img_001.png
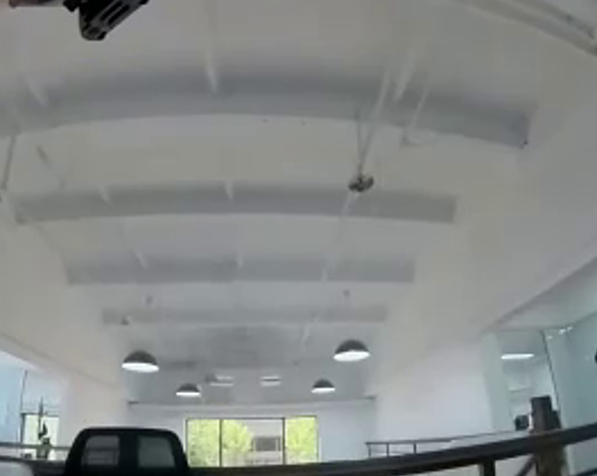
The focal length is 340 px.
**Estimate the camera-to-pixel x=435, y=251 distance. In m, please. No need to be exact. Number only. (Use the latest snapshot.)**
4.9

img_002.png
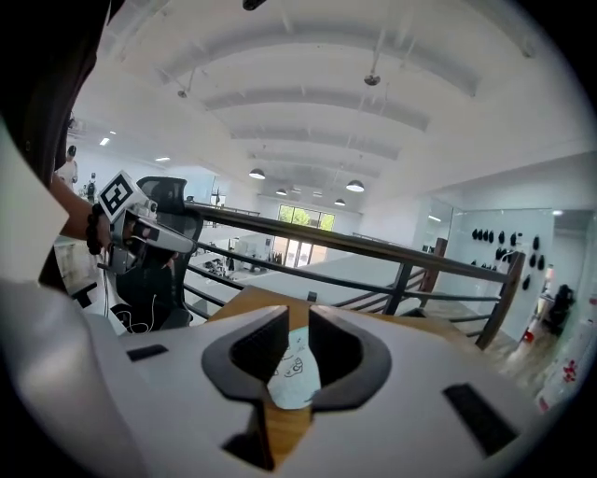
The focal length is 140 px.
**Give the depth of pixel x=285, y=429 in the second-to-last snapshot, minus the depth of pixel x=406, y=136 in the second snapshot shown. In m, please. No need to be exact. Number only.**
4.2

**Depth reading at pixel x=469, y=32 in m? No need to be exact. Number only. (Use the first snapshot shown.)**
2.3

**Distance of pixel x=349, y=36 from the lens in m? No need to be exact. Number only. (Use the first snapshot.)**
2.5

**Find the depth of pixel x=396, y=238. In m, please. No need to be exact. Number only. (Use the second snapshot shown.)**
3.5

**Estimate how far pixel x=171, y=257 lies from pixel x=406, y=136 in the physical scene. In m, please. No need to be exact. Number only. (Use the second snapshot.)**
4.6

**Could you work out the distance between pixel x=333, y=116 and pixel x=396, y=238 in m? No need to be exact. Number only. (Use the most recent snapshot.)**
3.7

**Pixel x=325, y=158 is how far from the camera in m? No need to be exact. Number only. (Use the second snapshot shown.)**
4.9

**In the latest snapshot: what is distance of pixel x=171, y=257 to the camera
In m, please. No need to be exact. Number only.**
0.2

